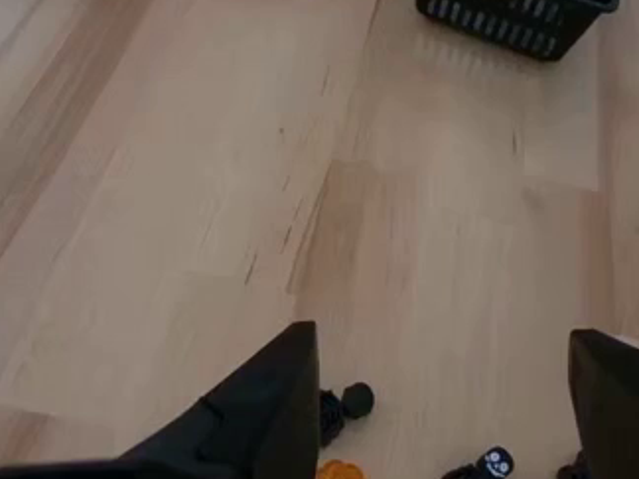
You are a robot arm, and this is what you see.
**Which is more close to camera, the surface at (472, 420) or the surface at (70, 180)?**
The surface at (472, 420) is in front.

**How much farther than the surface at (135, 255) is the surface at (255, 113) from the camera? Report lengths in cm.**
4.5 centimetres farther.

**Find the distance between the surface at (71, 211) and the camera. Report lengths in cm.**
The depth is 28.1 centimetres.

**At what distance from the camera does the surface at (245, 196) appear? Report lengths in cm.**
Close to 29.2 centimetres.

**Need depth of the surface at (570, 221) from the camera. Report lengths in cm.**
Around 29.6 centimetres.

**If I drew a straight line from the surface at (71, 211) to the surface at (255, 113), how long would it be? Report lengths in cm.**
Looks like 9.3 centimetres.

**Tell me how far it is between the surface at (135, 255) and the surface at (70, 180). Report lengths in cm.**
roughly 4.7 centimetres

